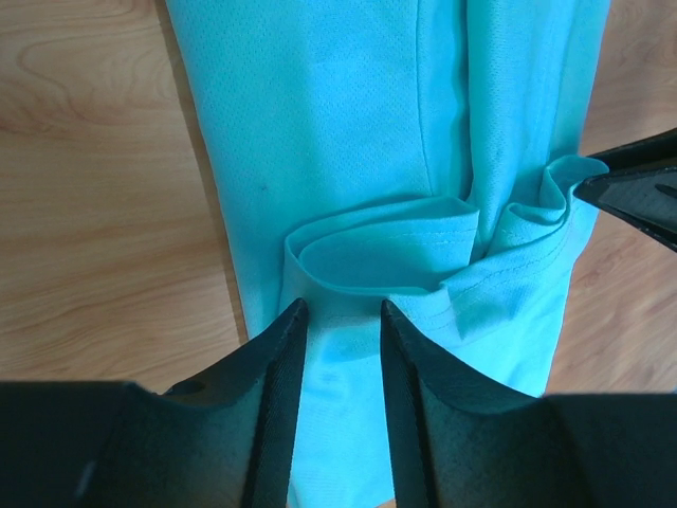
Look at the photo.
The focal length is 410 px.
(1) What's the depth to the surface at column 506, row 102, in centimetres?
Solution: about 18.0 centimetres
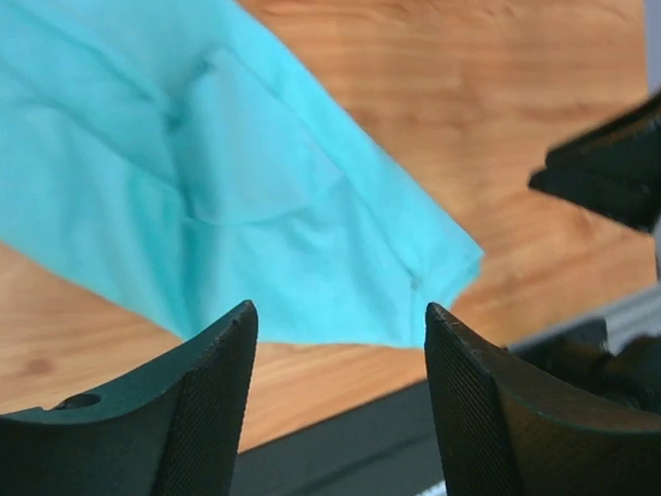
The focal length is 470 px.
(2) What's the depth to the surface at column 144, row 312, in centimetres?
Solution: about 34.7 centimetres
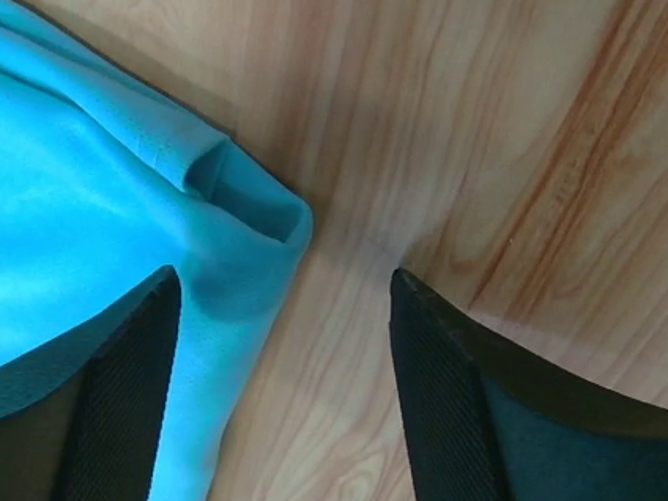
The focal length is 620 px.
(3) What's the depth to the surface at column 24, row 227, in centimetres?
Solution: about 18.2 centimetres
